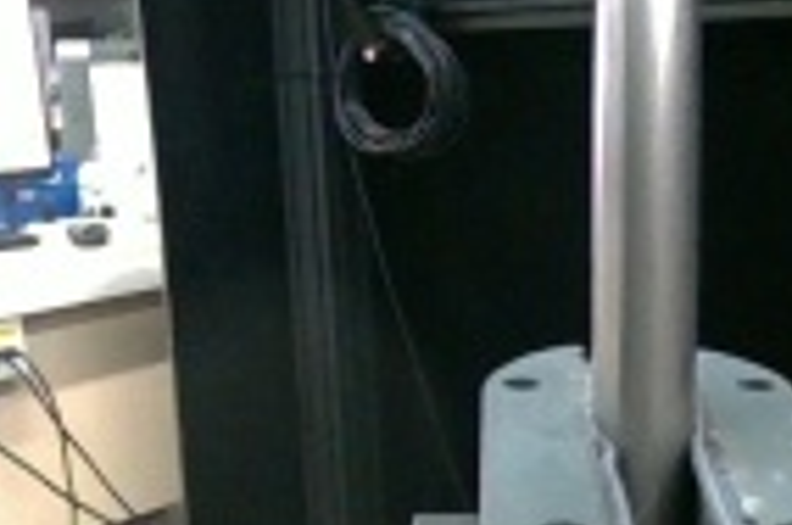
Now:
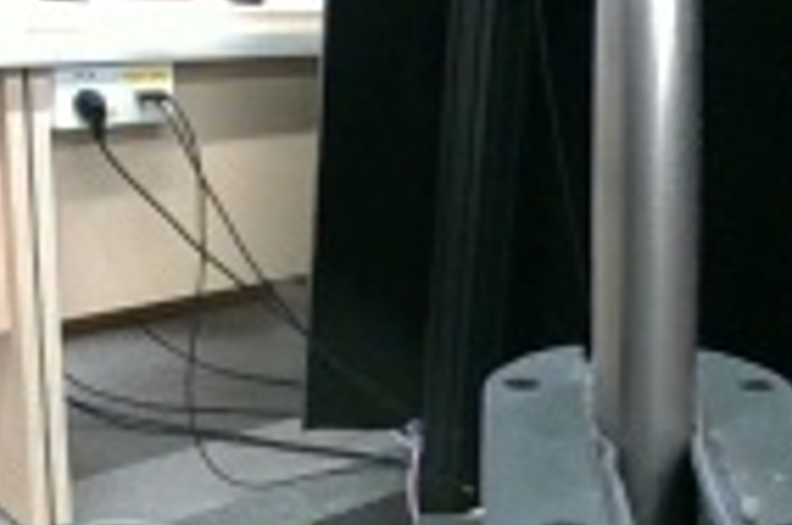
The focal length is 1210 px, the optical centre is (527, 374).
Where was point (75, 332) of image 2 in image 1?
out of view
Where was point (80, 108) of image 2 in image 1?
out of view
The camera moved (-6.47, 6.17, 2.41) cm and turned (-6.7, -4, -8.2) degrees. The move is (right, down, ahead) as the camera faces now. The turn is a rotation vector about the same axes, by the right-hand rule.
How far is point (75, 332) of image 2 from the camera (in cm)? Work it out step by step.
In image 1: out of view, so can't triangulate
Depth by eye: about 251.1 cm
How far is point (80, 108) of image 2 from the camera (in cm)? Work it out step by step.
In image 1: out of view, so can't triangulate
Depth by eye: about 157.2 cm
